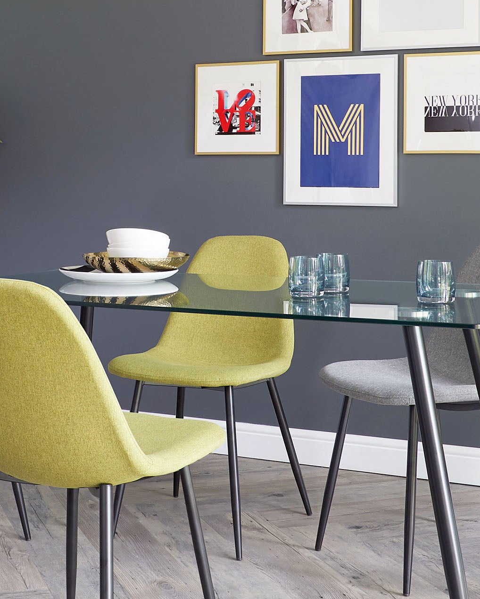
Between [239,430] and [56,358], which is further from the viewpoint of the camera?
[239,430]

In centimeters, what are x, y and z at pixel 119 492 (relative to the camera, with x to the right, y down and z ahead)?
(-33, 53, 265)

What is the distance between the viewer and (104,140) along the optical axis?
3917 mm

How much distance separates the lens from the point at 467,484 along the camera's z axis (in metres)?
3.45

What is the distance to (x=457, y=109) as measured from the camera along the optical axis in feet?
11.1

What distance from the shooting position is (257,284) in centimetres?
262

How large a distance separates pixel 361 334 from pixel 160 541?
1187 millimetres

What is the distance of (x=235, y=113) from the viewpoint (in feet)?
12.2

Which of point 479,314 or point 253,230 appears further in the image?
point 253,230

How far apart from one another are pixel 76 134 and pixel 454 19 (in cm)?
159

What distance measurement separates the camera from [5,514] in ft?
9.86

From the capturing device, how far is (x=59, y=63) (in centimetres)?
397

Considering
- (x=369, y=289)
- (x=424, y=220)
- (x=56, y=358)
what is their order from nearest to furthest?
(x=56, y=358), (x=369, y=289), (x=424, y=220)

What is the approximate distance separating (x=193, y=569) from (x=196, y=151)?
69.3 inches

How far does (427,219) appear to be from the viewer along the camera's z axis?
3475 millimetres

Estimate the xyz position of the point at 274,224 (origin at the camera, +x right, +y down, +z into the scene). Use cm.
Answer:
(13, -29, 370)

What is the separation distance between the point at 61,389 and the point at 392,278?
80.4 inches

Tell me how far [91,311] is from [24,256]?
4.89 ft

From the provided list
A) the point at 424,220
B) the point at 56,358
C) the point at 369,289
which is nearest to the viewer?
the point at 56,358

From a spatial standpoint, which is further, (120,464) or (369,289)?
(369,289)

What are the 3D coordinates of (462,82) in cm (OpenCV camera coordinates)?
(78, -76, 337)

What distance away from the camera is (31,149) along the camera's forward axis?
405 centimetres

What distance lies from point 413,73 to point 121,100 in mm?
1192
